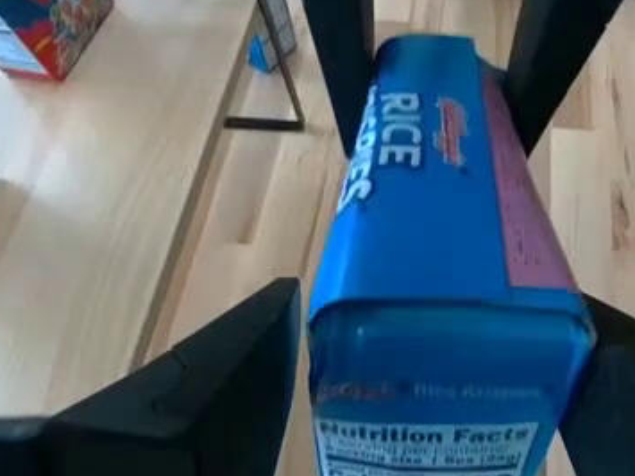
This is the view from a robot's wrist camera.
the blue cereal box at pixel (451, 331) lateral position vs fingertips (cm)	right by 0.1
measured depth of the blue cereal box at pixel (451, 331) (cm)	7.8
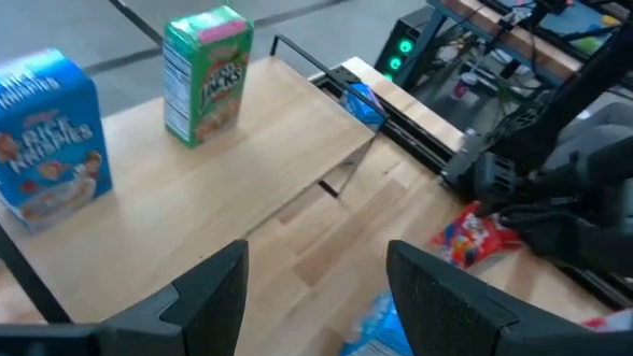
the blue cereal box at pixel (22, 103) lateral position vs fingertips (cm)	left by 16.9
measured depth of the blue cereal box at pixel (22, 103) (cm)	20.3
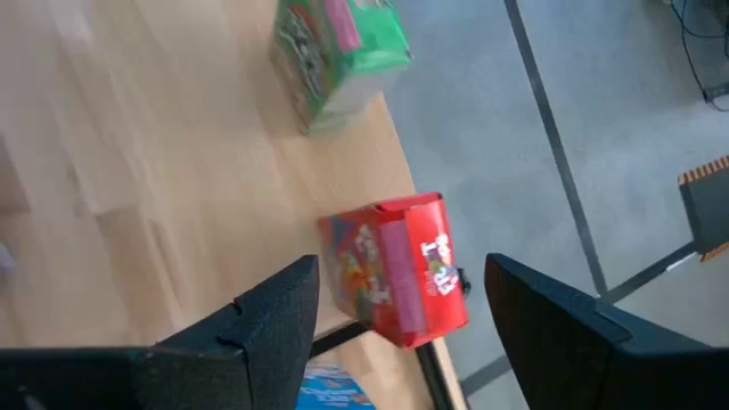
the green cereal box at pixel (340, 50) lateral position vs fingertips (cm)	left by 2.6
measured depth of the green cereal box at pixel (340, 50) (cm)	18.3
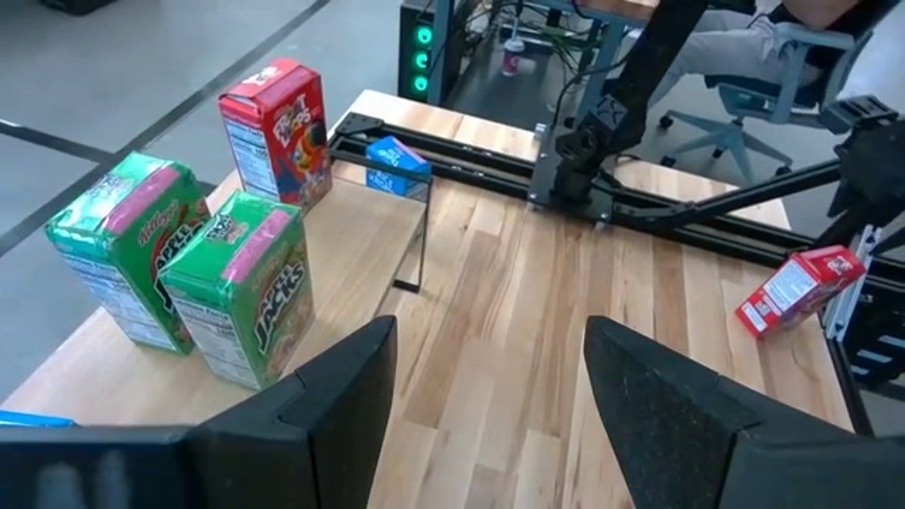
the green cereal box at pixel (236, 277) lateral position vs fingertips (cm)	left by 12.3
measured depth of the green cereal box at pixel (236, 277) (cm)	23.4
